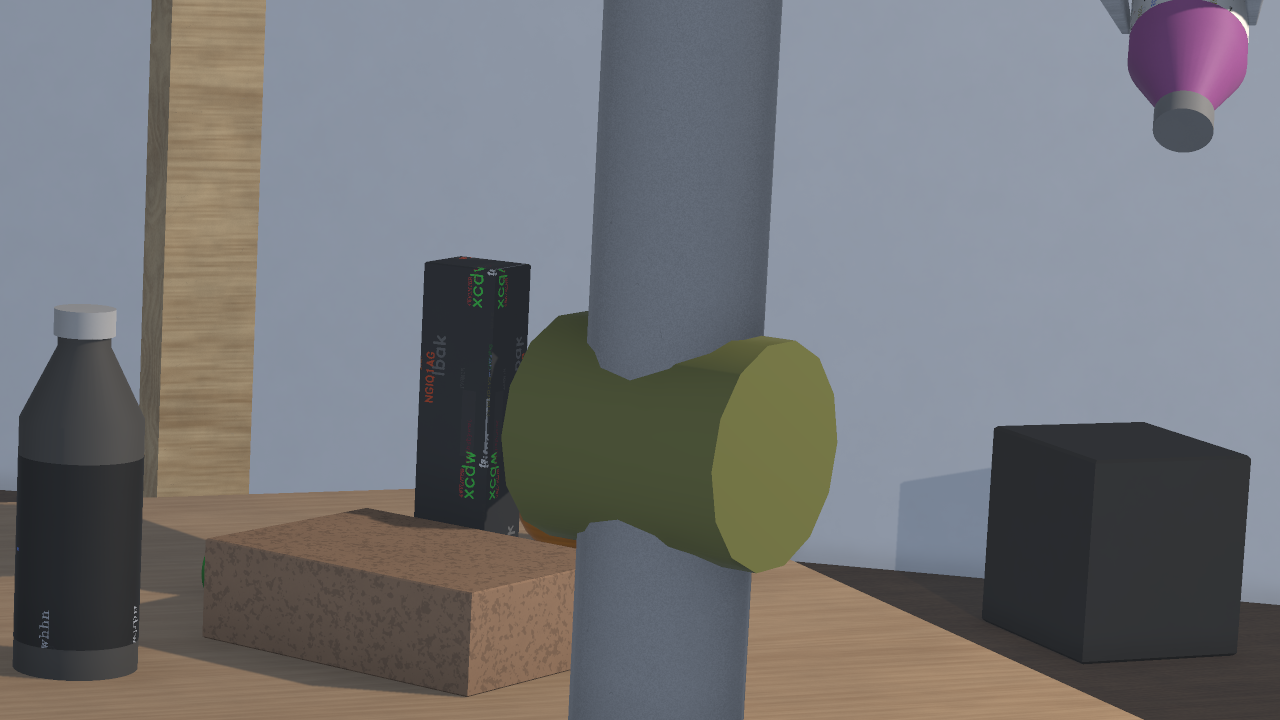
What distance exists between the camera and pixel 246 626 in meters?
1.948

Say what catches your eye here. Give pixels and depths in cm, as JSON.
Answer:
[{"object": "box", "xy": [395, 599], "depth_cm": 188.8}]

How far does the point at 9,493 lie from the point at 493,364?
386.8 centimetres

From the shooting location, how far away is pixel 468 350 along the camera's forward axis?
80.04 inches

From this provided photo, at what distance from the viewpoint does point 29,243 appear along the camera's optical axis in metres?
5.754

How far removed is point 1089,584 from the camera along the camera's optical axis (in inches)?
196.37

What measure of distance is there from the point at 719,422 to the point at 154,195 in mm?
2500

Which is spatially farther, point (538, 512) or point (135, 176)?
point (135, 176)

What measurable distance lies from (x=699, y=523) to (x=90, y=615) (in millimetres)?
422

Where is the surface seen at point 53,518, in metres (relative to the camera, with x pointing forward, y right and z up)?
(1.850, -0.282, -0.076)

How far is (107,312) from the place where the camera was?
6.089 ft

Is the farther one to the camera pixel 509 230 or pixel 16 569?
pixel 509 230

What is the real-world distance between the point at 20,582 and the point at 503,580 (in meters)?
0.234

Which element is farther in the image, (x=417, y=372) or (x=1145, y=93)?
(x=417, y=372)

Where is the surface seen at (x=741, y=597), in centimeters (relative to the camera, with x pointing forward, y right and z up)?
(160.3, 4.2, -9.9)

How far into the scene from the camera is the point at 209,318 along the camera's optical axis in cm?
398.1

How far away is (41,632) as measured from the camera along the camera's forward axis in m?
1.860

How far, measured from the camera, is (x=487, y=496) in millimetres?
2039
